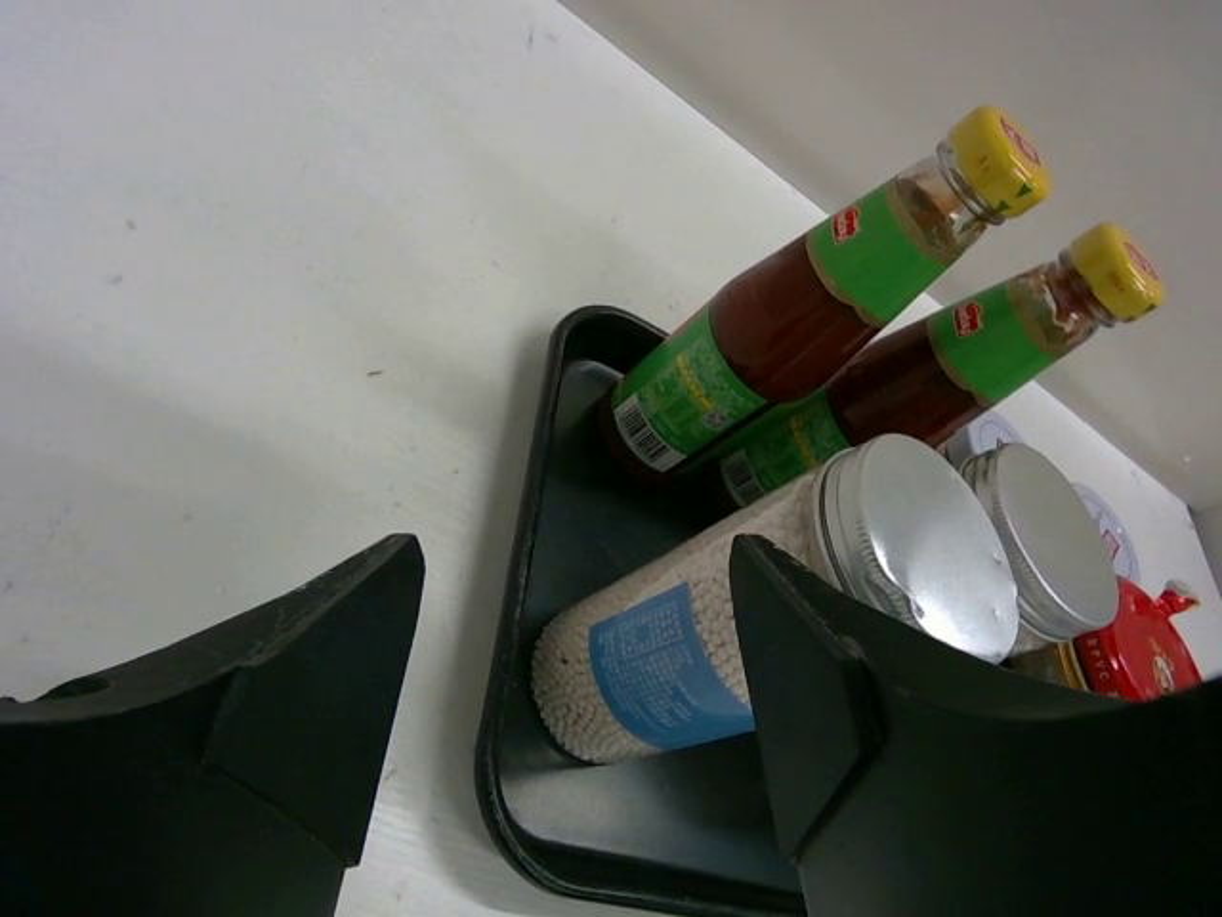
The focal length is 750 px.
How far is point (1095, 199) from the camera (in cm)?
55.7
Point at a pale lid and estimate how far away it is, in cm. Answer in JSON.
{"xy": [909, 543], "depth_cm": 16.4}
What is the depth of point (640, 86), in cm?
50.2
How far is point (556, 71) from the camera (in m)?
0.451
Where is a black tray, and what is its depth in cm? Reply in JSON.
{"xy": [669, 831], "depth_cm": 27.0}
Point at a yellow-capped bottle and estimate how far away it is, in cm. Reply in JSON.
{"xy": [930, 377], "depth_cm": 27.2}
